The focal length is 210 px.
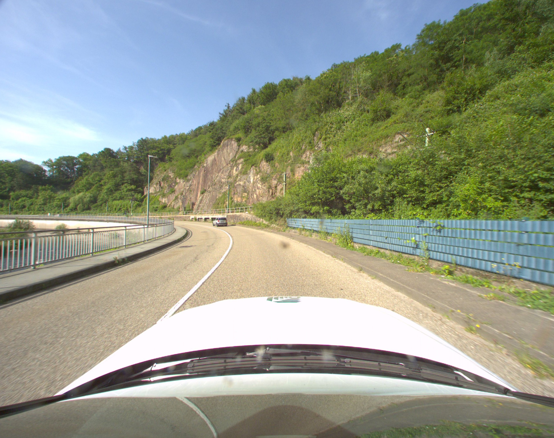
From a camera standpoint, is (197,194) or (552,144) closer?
(552,144)

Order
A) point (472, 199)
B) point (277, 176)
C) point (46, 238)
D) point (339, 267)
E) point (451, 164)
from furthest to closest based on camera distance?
point (277, 176), point (451, 164), point (472, 199), point (46, 238), point (339, 267)

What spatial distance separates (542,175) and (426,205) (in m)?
3.88

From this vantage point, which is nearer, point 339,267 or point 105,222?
point 339,267

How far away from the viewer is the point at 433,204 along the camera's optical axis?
10.9 metres

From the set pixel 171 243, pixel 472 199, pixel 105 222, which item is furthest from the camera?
pixel 105 222

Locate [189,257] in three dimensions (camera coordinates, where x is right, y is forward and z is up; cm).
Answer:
(-411, 936, -175)

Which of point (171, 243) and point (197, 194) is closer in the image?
point (171, 243)

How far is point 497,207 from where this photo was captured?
842cm

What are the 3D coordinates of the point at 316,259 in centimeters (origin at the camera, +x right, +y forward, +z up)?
(128, 754, -151)

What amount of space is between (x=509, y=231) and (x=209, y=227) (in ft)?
112

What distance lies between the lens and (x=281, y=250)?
9987 millimetres

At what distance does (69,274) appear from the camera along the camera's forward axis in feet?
20.3

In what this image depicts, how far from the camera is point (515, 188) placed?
326 inches

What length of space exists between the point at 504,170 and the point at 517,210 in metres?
2.24

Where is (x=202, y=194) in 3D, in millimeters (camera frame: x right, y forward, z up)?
(-29093, 76582, 8487)

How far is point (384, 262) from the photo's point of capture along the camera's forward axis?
6.37m

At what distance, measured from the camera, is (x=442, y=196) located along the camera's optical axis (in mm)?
10439

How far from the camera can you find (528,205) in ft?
26.3

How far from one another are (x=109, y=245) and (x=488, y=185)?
17163mm

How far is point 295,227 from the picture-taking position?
62.8 ft

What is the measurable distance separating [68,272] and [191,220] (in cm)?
5526

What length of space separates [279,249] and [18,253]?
887 cm
